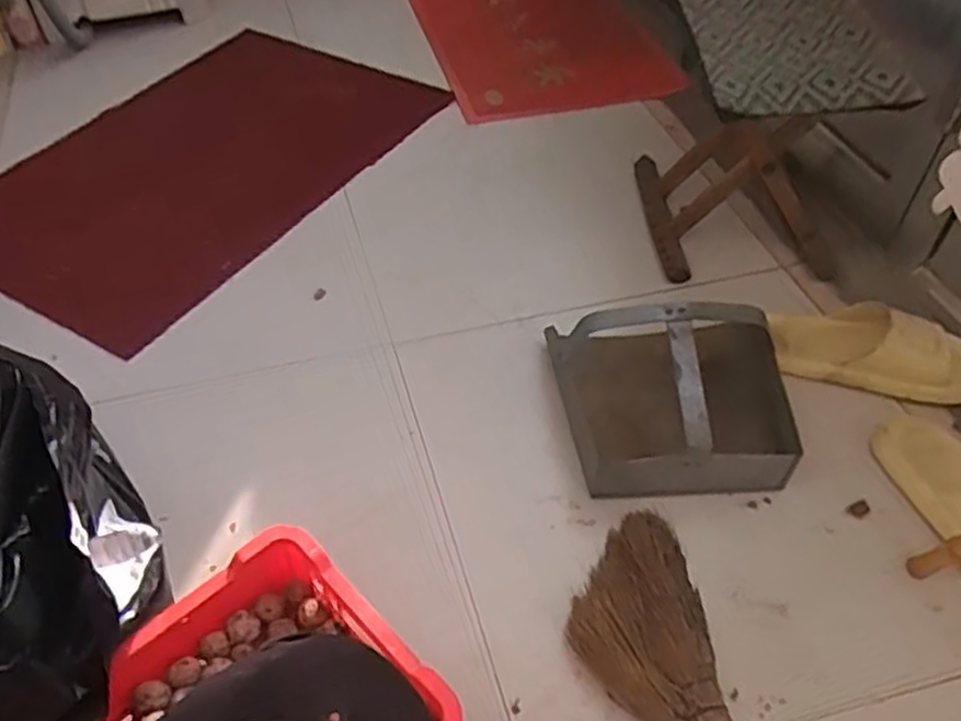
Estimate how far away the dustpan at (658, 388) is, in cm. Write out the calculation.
Endpoints: (561, 400), (788, 400)
Real size ≈ 27.3 cm
Apparent size = 788 - 561 = 227 px
Focal length ≈ 790 px
Distance = focal length × real size / apparent size = 790 × 27.3 / 227 = 95.0 cm
